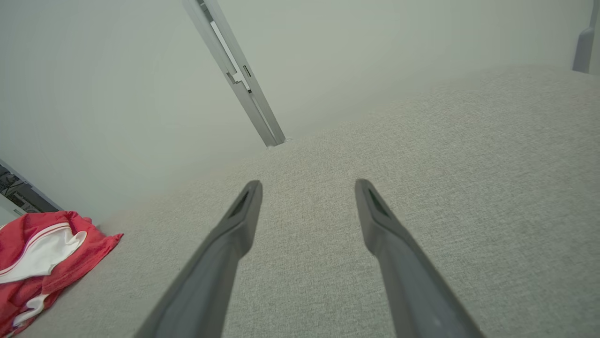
### How far is point (529,253) from me, looking through this camera, in mm? No need to be exact. Say it as you would aloud.
One hundred sixty-one millimetres.

### How far is point (341,29) from me, looking through this camera, in mm? No need to be exact. Say it as you would aloud.
Six hundred twenty-one millimetres.

### How far is point (94,208) from me, looking through this camera, in mm? No need to be exact. Say it as you would aloud.
Nine hundred eighty-two millimetres.

